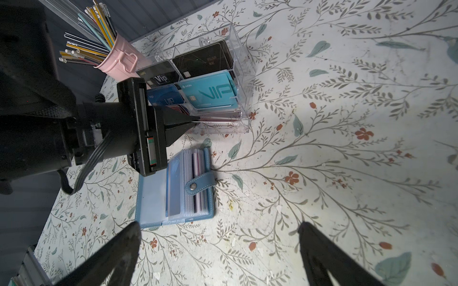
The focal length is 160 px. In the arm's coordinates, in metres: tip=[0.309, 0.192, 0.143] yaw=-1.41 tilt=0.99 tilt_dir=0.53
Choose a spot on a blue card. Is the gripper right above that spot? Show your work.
Blue card: pixel (174, 190)
Where the gripper would land: (270, 223)
Offset right in the picture ≈ -0.138 m
Offset up in the picture ≈ 0.044 m
Picture right, in the arm's axes = (cos(yaw), sin(yaw)) = (cos(-1.41), sin(-1.41)) = (0.160, -0.987)
Picture up, in the arm's axes = (-sin(yaw), cos(yaw)) = (0.987, 0.160)
Move = offset right × picture right + offset up × picture up = -0.138 × (0.160, -0.987) + 0.044 × (0.987, 0.160) = (0.021, 0.143) m
New position = tip + move = (0.309, 0.192) + (0.021, 0.143) = (0.330, 0.335) m
Distance to move = √(0.021² + 0.143²) = 0.145 m
Lined up (within 0.02 m)? 0.145 ≥ 0.02, so no
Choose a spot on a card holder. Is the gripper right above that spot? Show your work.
Card holder: pixel (151, 197)
Where the gripper would land: (270, 223)
Offset right in the picture ≈ -0.201 m
Offset up in the picture ≈ 0.038 m
Picture right, in the arm's axes = (cos(yaw), sin(yaw)) = (cos(-1.41), sin(-1.41)) = (0.160, -0.987)
Picture up, in the arm's axes = (-sin(yaw), cos(yaw)) = (0.987, 0.160)
Move = offset right × picture right + offset up × picture up = -0.201 × (0.160, -0.987) + 0.038 × (0.987, 0.160) = (0.005, 0.204) m
New position = tip + move = (0.309, 0.192) + (0.005, 0.204) = (0.314, 0.396) m
Distance to move = √(0.005² + 0.204²) = 0.204 m
Lined up (within 0.02 m)? 0.204 ≥ 0.02, so no
